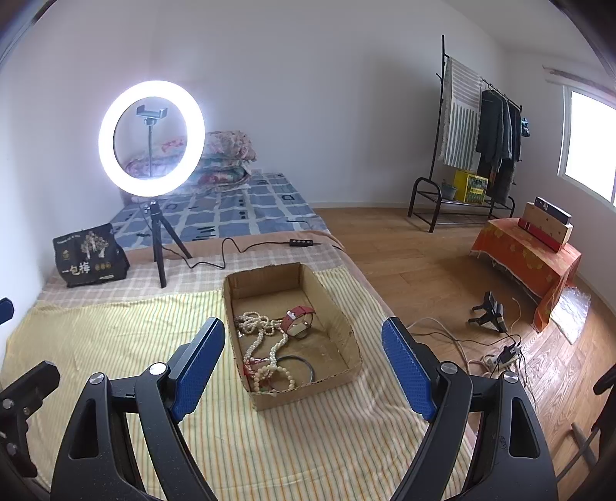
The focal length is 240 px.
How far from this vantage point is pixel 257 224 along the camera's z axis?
2.756 feet

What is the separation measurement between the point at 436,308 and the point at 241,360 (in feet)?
3.050

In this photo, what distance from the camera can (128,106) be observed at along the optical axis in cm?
30.9

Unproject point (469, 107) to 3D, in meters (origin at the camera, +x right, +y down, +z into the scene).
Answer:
(1.376, -1.228, 1.307)

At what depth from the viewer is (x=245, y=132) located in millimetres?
1472

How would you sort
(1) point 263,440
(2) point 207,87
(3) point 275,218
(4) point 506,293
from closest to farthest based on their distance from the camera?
1. (1) point 263,440
2. (3) point 275,218
3. (4) point 506,293
4. (2) point 207,87

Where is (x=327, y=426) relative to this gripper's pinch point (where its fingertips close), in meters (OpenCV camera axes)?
(0.032, 0.192, 0.128)

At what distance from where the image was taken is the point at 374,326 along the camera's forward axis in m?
0.422

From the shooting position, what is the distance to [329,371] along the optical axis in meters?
0.335

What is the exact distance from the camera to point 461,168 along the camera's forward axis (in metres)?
1.660

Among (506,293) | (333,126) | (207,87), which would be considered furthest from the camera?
(333,126)

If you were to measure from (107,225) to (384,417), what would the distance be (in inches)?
27.63

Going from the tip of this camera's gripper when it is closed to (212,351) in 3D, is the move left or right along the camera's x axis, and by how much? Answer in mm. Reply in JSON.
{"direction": "left", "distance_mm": 41}

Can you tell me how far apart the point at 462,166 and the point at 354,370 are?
2044 millimetres

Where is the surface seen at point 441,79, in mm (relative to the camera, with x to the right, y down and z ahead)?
(1058, -1355, 1199)

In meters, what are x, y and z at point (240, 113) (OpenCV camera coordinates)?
(-0.433, -0.988, 1.390)

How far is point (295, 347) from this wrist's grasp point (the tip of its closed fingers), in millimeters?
271

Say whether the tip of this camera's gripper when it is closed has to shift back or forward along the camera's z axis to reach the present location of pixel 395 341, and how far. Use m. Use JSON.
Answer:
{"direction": "back", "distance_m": 0.035}

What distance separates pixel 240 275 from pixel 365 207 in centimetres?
177.9

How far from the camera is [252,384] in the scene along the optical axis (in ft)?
1.000

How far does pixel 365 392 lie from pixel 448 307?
0.857m

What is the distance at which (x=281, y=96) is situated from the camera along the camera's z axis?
1.391 m

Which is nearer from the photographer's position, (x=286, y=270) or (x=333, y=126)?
(x=286, y=270)

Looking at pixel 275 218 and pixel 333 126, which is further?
pixel 333 126

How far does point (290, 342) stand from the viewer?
1.258 feet

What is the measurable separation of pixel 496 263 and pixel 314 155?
59.68 inches

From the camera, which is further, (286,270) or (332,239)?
(332,239)
